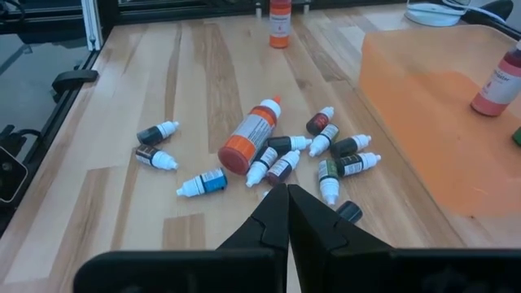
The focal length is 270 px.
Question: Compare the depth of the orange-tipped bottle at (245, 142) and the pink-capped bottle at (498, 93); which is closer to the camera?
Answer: the orange-tipped bottle

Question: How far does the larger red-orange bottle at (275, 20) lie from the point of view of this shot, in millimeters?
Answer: 444 mm

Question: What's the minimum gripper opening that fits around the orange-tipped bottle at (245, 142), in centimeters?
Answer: 3.2 cm

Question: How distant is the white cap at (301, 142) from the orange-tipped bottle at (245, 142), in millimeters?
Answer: 64 mm

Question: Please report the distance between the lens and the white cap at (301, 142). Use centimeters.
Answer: 29.0 cm

